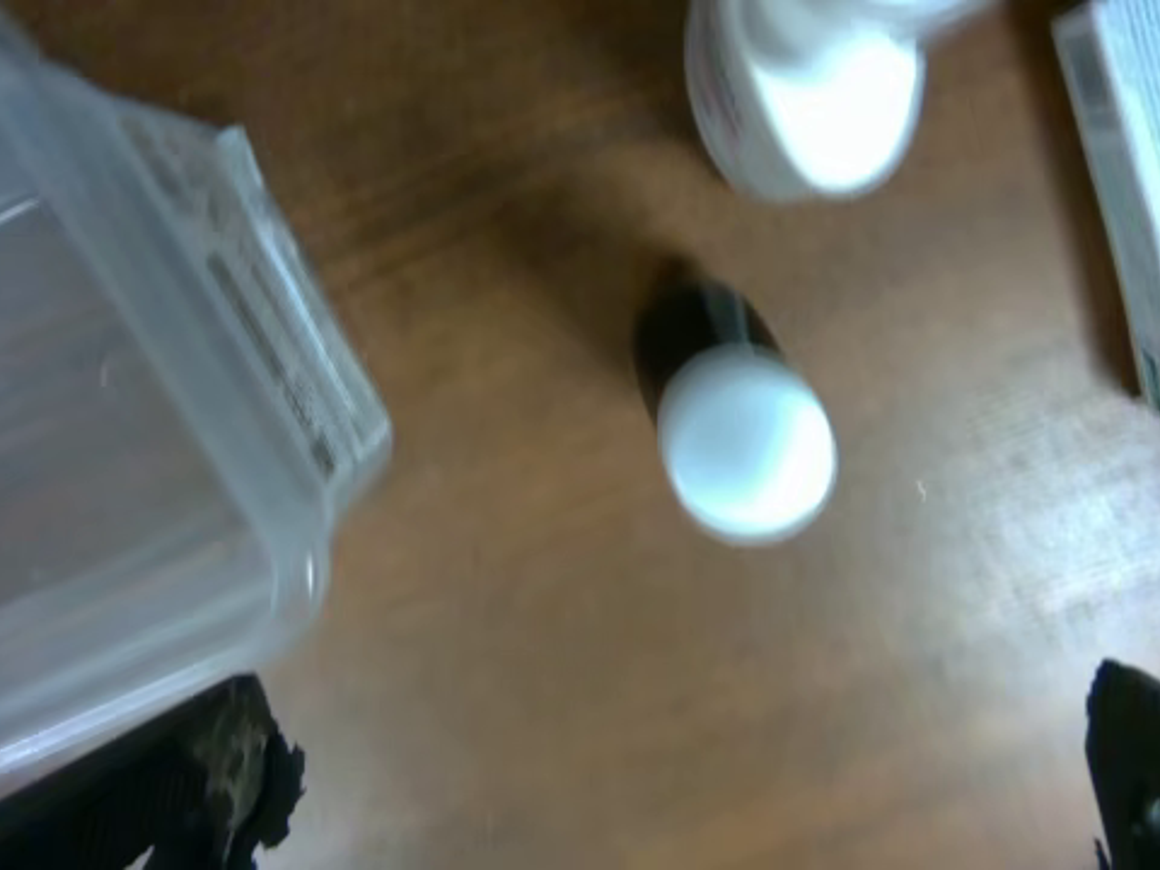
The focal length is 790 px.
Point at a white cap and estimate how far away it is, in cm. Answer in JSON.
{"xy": [745, 433], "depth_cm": 13.3}
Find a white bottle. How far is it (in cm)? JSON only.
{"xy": [805, 68], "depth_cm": 12.3}
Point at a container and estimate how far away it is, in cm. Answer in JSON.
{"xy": [138, 424], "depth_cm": 24.4}
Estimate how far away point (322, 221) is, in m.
0.229
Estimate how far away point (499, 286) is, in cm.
23.5
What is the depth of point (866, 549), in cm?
26.2
